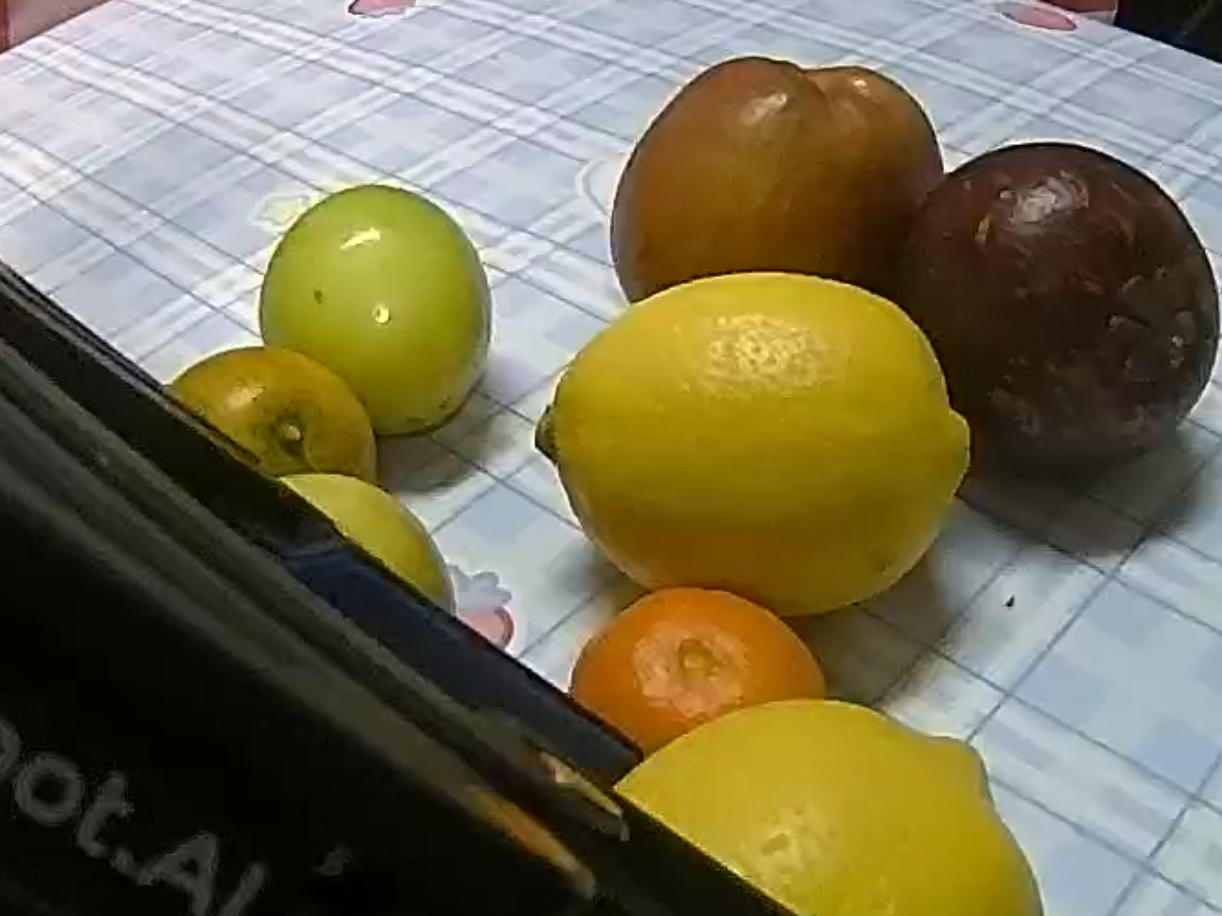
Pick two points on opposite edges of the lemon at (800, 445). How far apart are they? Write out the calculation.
Actual size ≈ 6.5 cm
Opposite edges: (554, 398), (960, 476)
Size in the image = √((960 - 554)² + (476 - 398)²) = 413 px
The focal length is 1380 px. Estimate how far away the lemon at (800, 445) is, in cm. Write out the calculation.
Depth = focal length · actual size / size in the image = 1380 · 6.5 / 413 = 21.7 cm
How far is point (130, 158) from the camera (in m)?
0.360
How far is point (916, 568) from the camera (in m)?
0.243
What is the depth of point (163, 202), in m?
0.340
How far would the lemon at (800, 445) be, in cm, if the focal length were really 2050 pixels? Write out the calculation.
Depth = focal length · actual size / size in the image = 2050 · 6.5 / 413 = 32.3 cm
